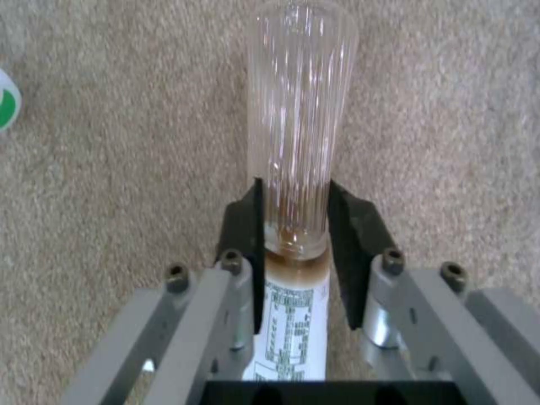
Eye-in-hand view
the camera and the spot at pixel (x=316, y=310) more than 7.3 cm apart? yes
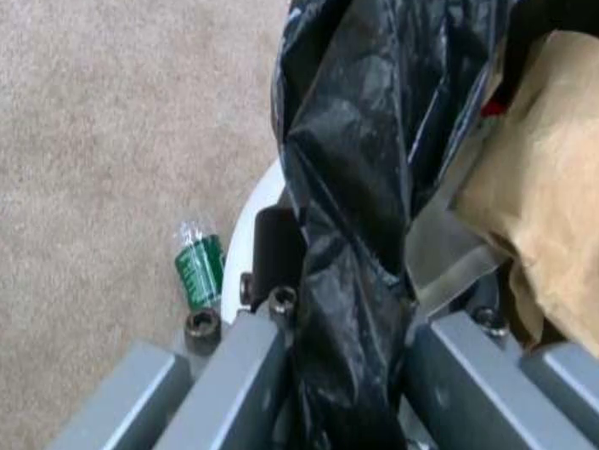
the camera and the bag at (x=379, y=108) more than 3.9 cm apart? yes
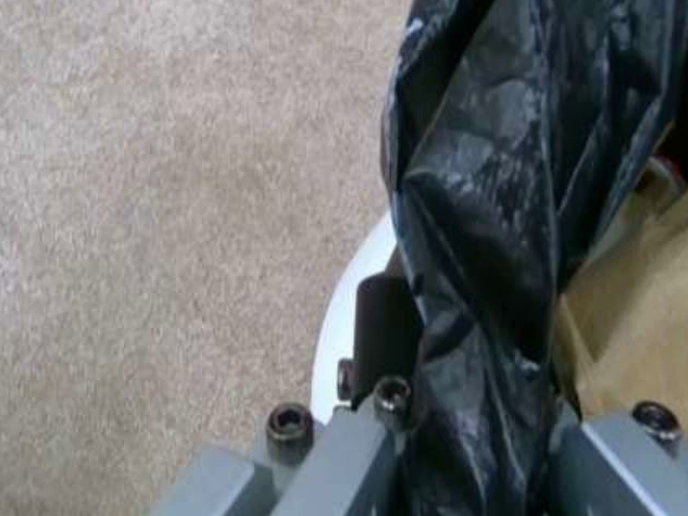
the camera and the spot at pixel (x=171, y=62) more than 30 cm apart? yes
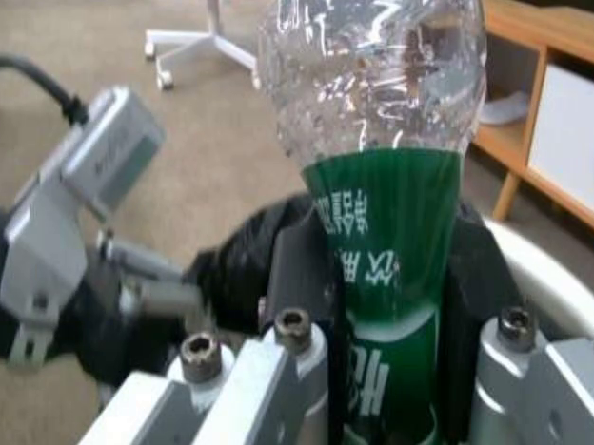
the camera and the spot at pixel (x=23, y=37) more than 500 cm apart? no
